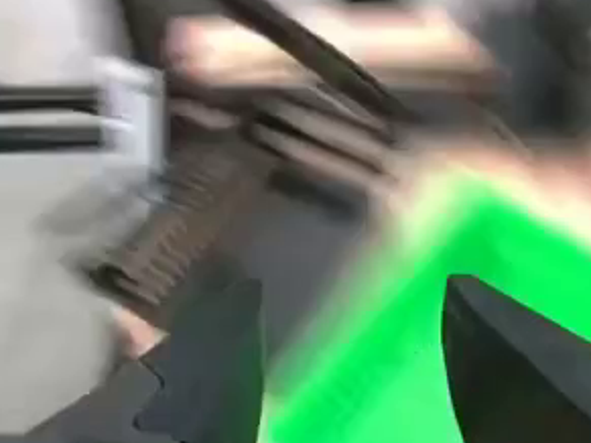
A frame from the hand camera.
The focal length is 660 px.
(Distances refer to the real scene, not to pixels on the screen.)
- range pixel (x=522, y=441) to pixel (x=551, y=114): 55cm
- pixel (x=543, y=143) camera depth: 60cm
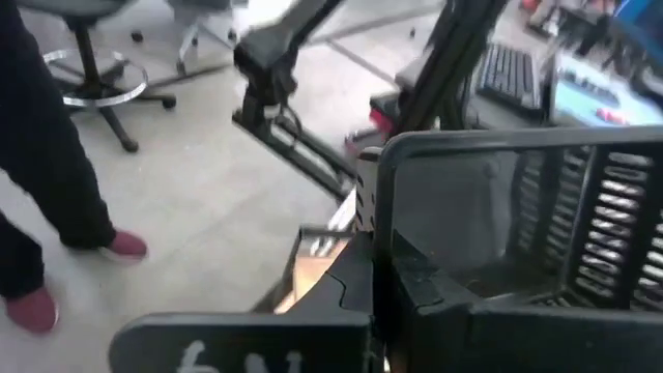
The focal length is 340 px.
- range pixel (x=114, y=30) to pixel (x=428, y=282): 300cm
- pixel (x=428, y=282) camera depth: 7cm
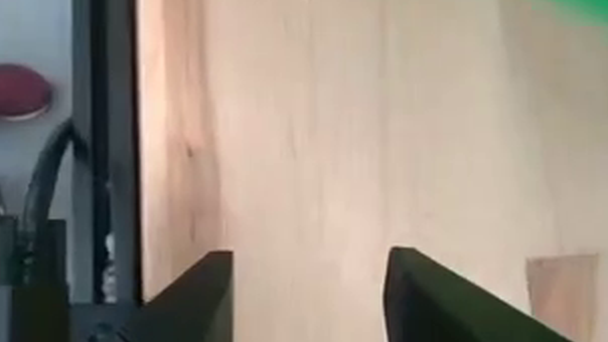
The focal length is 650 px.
- range pixel (x=284, y=137) to pixel (x=99, y=236): 6cm
- pixel (x=441, y=284) camera depth: 9cm
